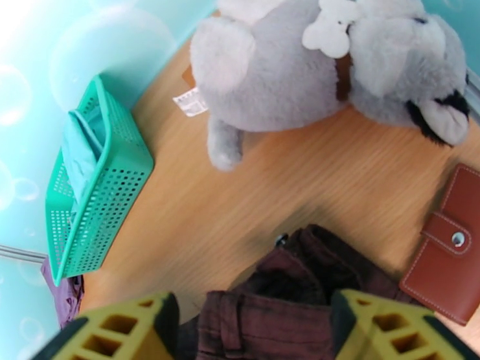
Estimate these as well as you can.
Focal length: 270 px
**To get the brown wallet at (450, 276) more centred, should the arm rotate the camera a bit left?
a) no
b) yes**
a

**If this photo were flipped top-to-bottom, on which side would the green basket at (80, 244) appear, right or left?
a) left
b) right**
a

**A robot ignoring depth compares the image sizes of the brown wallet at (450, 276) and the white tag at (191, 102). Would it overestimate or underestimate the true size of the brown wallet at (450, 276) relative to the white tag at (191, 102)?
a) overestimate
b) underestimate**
a

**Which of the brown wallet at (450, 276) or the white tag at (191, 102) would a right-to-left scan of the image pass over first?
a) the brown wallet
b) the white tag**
a

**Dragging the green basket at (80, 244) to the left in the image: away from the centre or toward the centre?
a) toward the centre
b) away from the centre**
b

